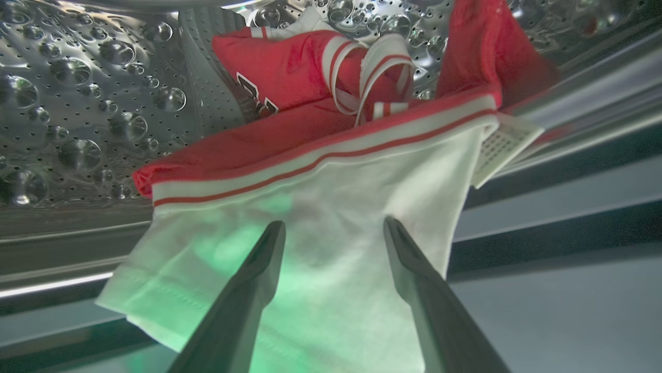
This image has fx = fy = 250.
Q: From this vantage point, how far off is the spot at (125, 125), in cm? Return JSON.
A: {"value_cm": 21}
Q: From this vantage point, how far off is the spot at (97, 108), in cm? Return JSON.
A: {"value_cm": 21}
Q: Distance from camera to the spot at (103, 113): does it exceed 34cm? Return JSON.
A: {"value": false}
